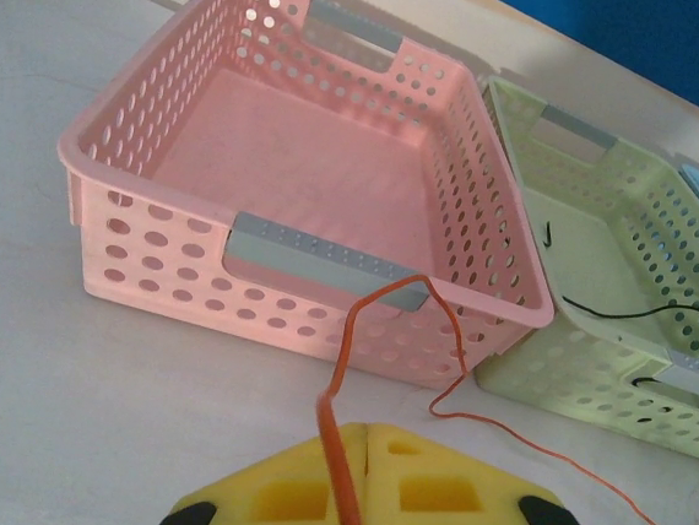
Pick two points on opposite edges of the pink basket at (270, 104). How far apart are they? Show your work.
Real size ~ 21.1 cm
Edge pixels: (86, 110), (529, 233)
Apparent size = sqrt((529 - 86)**2 + (233 - 110)**2) = 460 px
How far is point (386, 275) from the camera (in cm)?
18.5
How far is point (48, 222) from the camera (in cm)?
24.0
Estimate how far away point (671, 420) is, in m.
0.280
